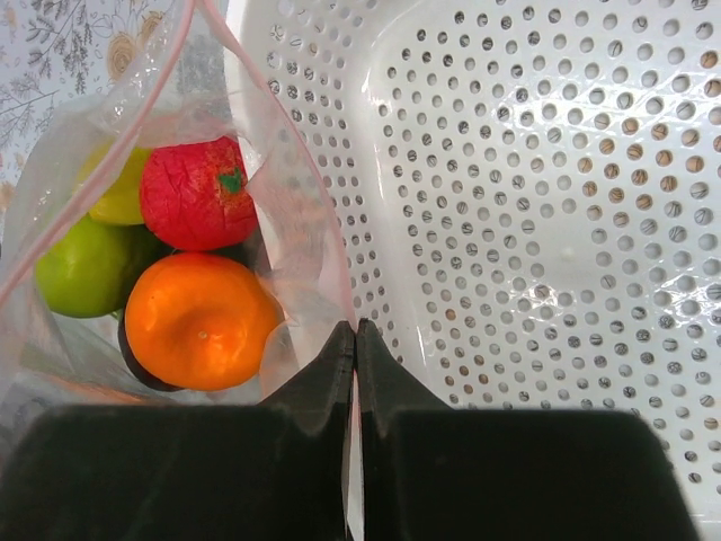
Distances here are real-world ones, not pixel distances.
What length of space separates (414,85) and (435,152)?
39 millimetres

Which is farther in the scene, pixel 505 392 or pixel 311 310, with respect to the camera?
pixel 505 392

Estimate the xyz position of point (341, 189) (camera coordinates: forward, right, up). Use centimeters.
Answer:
(24.8, -1.1, 4.8)

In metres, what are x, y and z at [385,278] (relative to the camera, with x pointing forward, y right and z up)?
(0.269, 0.015, -0.002)

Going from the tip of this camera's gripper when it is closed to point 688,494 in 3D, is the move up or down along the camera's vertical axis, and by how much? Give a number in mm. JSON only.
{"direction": "down", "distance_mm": 94}

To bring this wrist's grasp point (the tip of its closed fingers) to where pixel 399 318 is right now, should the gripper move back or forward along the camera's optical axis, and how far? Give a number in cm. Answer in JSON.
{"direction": "forward", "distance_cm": 12.4}

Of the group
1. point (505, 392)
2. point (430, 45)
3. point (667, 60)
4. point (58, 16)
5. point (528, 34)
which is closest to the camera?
point (667, 60)

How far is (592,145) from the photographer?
0.212 m

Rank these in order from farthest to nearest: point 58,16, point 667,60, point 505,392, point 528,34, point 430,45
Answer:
point 58,16 > point 505,392 > point 430,45 > point 528,34 > point 667,60

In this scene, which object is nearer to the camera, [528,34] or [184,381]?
[528,34]

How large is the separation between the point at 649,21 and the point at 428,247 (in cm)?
14.6

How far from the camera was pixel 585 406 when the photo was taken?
0.240m

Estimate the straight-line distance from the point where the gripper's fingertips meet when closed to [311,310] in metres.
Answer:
0.060

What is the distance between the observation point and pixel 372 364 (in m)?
0.102

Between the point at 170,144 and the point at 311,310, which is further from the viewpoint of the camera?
the point at 170,144

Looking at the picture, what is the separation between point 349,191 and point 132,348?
150 millimetres

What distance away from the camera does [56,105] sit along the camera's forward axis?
0.398 metres

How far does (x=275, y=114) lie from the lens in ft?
0.666

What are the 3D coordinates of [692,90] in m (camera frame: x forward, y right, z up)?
(0.190, 0.144, 0.080)

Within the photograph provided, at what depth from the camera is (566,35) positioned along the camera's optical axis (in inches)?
8.15

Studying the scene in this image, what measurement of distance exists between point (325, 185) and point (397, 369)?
15.8 cm

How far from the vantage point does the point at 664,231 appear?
0.206 meters

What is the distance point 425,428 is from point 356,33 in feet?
0.826

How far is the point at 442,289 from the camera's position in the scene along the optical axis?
26.3 cm

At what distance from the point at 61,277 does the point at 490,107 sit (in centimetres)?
26.6

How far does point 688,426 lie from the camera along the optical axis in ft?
0.719

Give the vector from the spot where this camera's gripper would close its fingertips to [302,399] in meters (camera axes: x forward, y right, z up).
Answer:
(-0.067, -0.009, -0.004)
